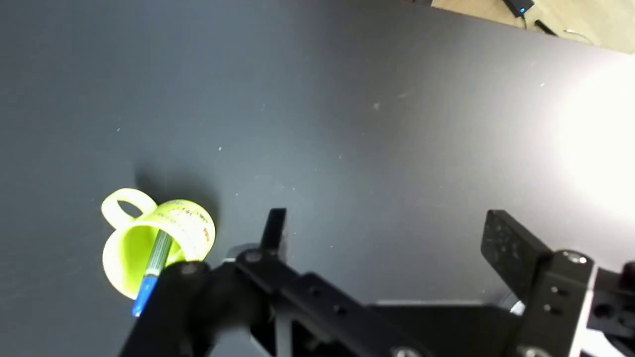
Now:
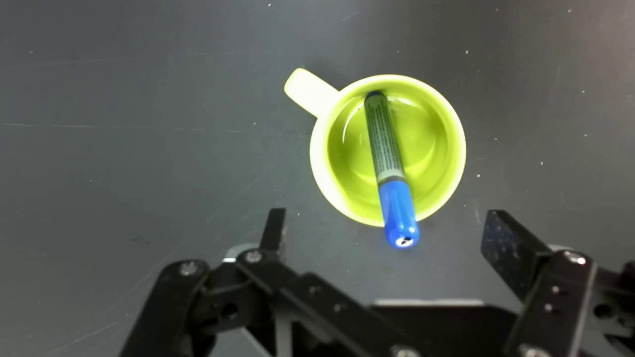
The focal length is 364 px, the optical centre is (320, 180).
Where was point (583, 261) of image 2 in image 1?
on the gripper
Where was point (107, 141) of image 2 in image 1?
out of view
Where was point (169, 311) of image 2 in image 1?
on the gripper
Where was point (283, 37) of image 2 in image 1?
[124, 152]
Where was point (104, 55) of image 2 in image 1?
out of view
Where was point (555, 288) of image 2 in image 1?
on the gripper
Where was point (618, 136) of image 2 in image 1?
[310, 261]
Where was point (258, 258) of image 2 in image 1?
on the gripper
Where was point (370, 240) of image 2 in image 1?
hidden
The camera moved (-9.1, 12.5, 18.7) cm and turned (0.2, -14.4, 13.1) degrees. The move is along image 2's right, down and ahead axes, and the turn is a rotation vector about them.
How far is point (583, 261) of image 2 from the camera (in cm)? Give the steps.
In image 1: it moves with the camera, so can't triangulate
Depth by eye ≈ 11.4 cm
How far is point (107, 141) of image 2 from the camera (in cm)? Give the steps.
In image 1: out of view, so can't triangulate
Depth by eye ≈ 34.7 cm
